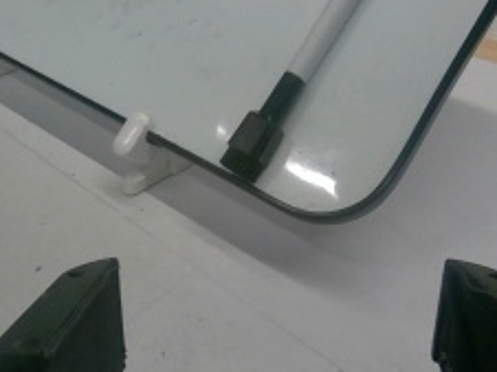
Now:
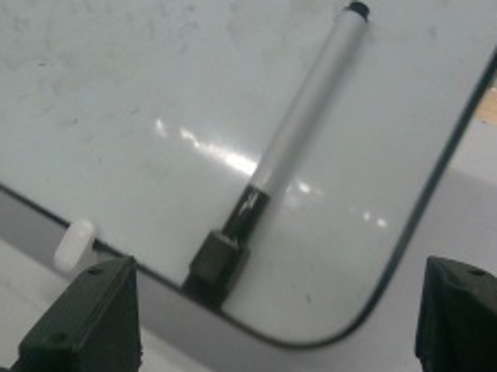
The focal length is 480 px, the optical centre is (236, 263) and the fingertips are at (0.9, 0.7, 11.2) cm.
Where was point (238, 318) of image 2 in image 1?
[269, 194]
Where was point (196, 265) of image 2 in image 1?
[234, 140]
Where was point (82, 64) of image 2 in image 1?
out of view
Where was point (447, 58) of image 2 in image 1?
out of view
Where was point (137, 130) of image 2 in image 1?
[192, 38]
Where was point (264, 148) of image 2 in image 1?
[302, 40]
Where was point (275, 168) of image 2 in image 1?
[311, 57]
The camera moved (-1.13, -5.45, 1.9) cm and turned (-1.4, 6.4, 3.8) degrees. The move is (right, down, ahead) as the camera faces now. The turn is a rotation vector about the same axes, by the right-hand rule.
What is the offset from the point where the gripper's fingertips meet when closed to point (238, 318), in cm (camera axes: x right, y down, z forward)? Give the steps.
In image 1: (269, 194)
Lens distortion: small
Without the rotation = (269, 194) rotated by (1.4, -6.4, -3.8) degrees = (210, 182)
Disparity in y = 182 − 318 = -136 px
Pixels from centre = 182 − 263 = -81 px
Depth = (focal length × move down − pixels from centre × move ahead) / disparity = (480 × (-5.45) − (-81) × 1.9) / (-136) = (-2616 − (-153.9)) / (-136) = -2462.1 / (-136) = 18.1 cm
Right of the camera = (x − centre x) × depth / focal length = (238 − 236) × 18.1 / 480 = 0.1 cm
Down from the camera = (y − centre y) × depth / focal length = (318 − 263) × 18.1 / 480 = 2.1 cm
Offset = (right, down, depth) − fingertips = (0.1, 2.1, 18.1) − (0.9, 0.7, 11.2) = (-0.8, 1.4, 6.9) cm
Between the fingers? no
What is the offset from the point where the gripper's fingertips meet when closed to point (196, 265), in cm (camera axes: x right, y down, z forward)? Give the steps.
In image 1: (234, 140)
Lens distortion: small
Without the rotation = (234, 140) rotated by (1.4, -6.4, -3.8) degrees = (171, 129)
Disparity in y = 129 − 265 = -136 px
Pixels from centre = 129 − 263 = -134 px
Depth = (focal length × move down − pixels from centre × move ahead) / disparity = (480 × (-5.45) − (-134) × 1.9) / (-136) = (-2616 − (-254.6)) / (-136) = -2361.4 / (-136) = 17.4 cm
Right of the camera = (x − centre x) × depth / focal length = (196 − 236) × 17.4 / 480 = -1.4 cm
Down from the camera = (y − centre y) × depth / focal length = (265 − 263) × 17.4 / 480 = 0.1 cm
Offset = (right, down, depth) − fingertips = (-1.4, 0.1, 17.4) − (0.9, 0.7, 11.2) = (-2.3, -0.6, 6.2) cm
Between the fingers? no
